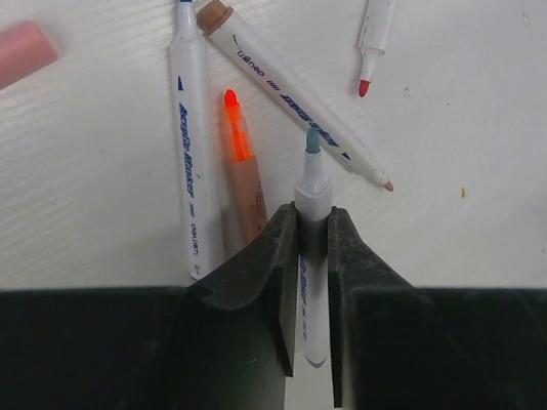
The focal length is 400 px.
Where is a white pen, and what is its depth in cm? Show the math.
Position in the image: (187, 50)
Edges: (177, 130), (214, 127)
Size in pixels = sqrt((214 - 177)**2 + (130 - 127)**2) = 37 px
True size ~ 1.3 cm
Distance = focal length * true size / size in pixels = 400 * 1.3 / 37 = 14.1 cm
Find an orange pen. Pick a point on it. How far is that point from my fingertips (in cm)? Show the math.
Where the fingertips would meet: pixel (314, 213), depth ~ 14.9 cm
Orange pen: pixel (242, 159), depth ~ 15.1 cm
Ahead = object depth - fingertip depth = 15.1 - 14.9 = 0.2 cm
Right of the fingertips ~ -2.7 cm
Down from the fingertips ~ -2.0 cm
Straight-line distance = sqrt(ahead**2 + right**2 + down**2) = sqrt(0.2**2 + (-2.7)**2 + (-2.0)**2) = 3.4 cm
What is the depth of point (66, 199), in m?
0.131
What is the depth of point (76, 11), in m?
0.122
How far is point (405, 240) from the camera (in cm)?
21.0
